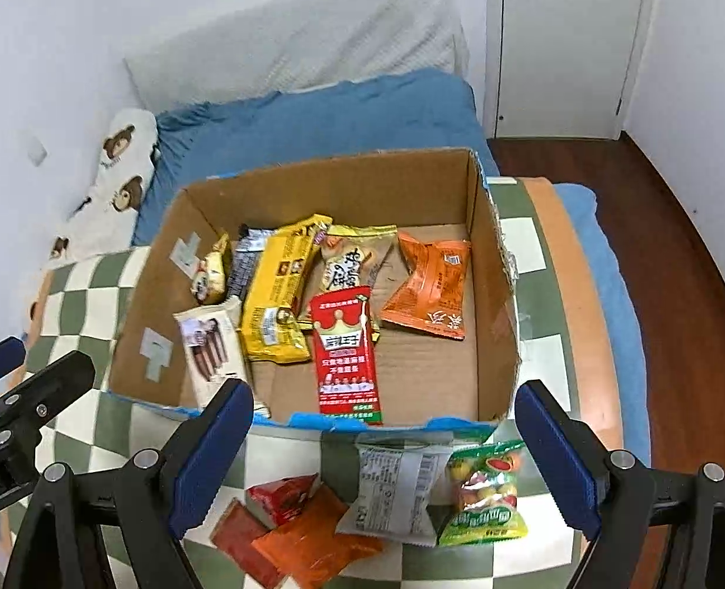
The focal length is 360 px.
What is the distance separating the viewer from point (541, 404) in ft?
0.29

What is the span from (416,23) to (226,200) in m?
1.18

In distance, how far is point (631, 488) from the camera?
0.05 metres

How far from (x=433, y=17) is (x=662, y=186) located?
1316 mm

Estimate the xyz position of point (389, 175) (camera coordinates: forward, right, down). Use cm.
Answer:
(38.4, 2.9, -13.0)

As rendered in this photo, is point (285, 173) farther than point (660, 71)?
No

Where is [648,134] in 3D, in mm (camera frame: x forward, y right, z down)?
(1220, 1366, -757)

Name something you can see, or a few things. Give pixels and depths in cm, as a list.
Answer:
- white pack [397, 491]: 30.2 cm
- small red pack [283, 497]: 31.4 cm
- orange pack [318, 544]: 28.3 cm
- white door [568, 3]: 86.9 cm
- blue sheet [327, 120]: 120.5 cm
- yellow pack [274, 297]: 38.9 cm

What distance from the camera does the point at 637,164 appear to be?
4.416 ft

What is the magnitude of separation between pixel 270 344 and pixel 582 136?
1.74 m

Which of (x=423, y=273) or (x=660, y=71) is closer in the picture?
(x=423, y=273)

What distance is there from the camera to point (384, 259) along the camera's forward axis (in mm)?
436

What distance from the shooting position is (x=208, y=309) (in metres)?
0.36

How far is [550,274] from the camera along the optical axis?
1.225ft

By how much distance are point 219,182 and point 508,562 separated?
517 millimetres

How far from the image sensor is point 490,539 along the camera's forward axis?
0.855ft

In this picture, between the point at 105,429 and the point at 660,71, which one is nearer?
the point at 105,429

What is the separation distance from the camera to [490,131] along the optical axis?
1.44 metres
